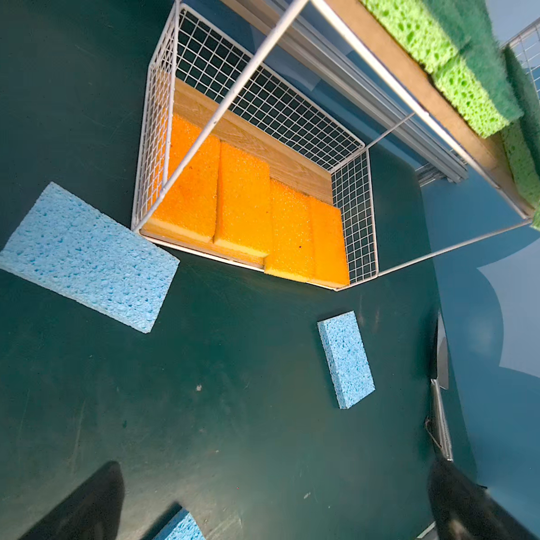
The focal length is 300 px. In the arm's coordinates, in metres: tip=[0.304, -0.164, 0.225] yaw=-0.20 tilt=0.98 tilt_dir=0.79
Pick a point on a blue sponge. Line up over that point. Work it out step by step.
Blue sponge: pixel (70, 250)
Going straight down, the gripper lands at: (115, 415)
Offset right in the image ≈ -0.054 m
Offset up in the image ≈ 0.120 m
Image right, in the arm's axes = (cos(yaw), sin(yaw)) = (cos(-0.20), sin(-0.20)) = (0.980, -0.199)
Image up, in the arm's axes = (-sin(yaw), cos(yaw)) = (0.199, 0.980)
Move = offset right × image right + offset up × image up = -0.054 × (0.980, -0.199) + 0.120 × (0.199, 0.980) = (-0.029, 0.128) m
New position = tip + move = (0.304, -0.164) + (-0.029, 0.128) = (0.275, -0.036) m
Distance to move = √((-0.029)² + 0.128²) = 0.131 m
Lined up already (within 0.02 m)? 0.131 ≥ 0.02, so no
